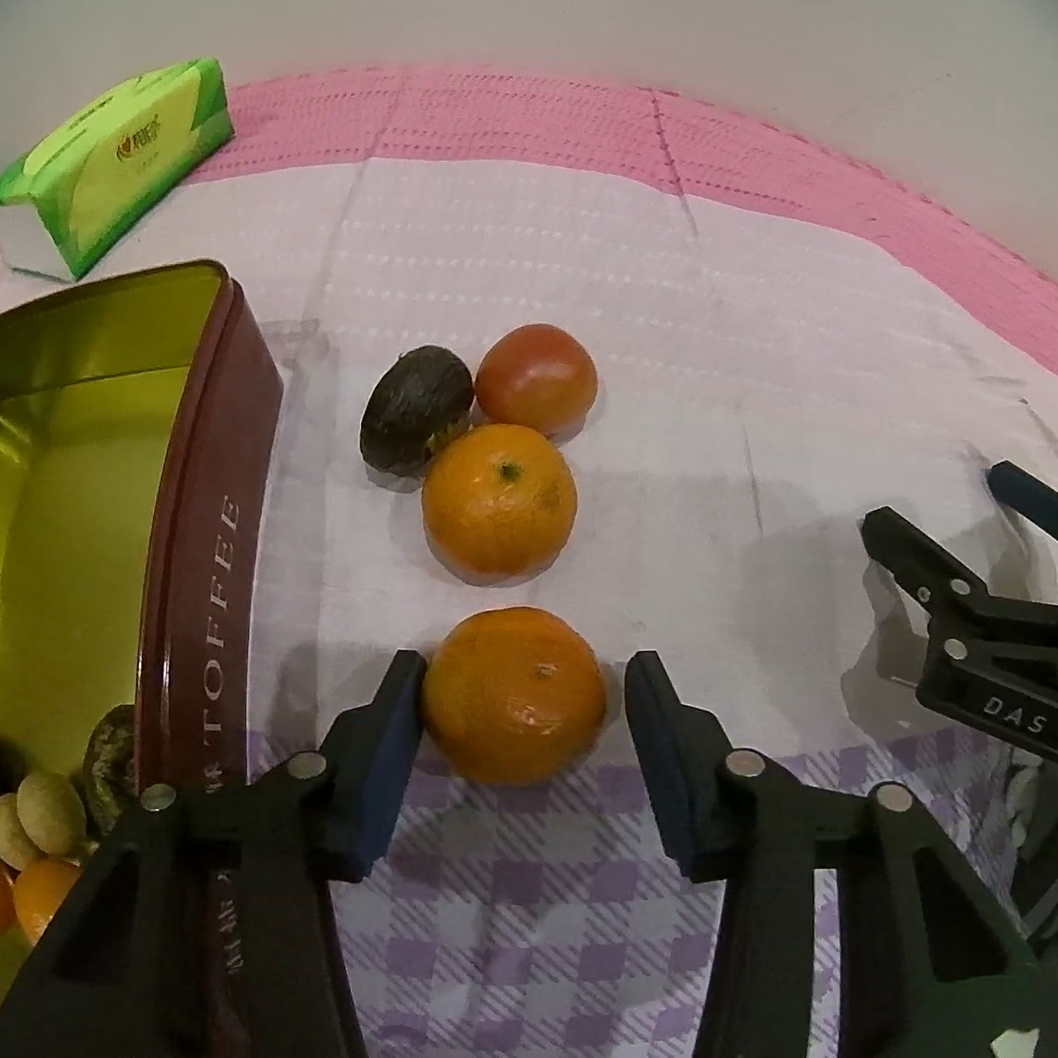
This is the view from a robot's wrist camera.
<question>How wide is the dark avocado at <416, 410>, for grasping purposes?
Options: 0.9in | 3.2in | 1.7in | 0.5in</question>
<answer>0.9in</answer>
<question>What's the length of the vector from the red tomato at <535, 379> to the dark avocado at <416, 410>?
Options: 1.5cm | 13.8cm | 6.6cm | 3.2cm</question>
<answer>3.2cm</answer>
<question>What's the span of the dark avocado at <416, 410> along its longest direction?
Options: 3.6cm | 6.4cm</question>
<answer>3.6cm</answer>
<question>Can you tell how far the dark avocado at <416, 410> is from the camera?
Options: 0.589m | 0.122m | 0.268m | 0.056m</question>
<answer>0.122m</answer>
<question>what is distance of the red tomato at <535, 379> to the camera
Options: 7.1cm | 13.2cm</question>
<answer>13.2cm</answer>
